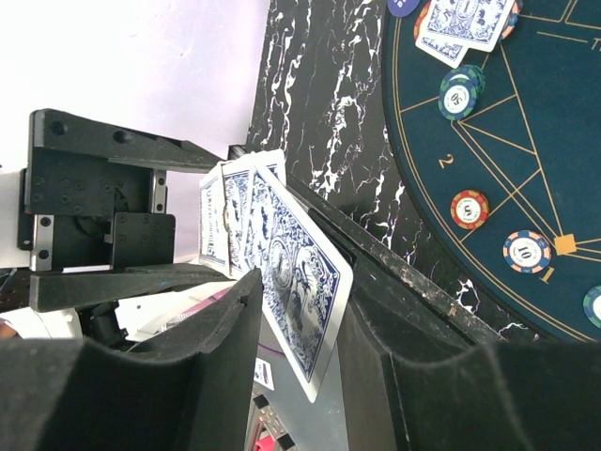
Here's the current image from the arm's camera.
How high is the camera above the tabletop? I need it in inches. 14.7 inches
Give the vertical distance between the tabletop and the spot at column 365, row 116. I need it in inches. 0.0 inches
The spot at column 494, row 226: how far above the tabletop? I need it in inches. 0.0 inches
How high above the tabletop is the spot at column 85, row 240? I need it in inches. 13.8 inches
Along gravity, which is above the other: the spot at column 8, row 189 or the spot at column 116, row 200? the spot at column 8, row 189
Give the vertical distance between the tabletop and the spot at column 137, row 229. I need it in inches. 12.5 inches
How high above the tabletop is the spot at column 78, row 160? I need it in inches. 13.7 inches
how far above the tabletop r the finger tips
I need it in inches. 11.5 inches
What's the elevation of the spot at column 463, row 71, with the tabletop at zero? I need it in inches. 0.7 inches
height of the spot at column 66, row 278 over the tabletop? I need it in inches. 14.4 inches
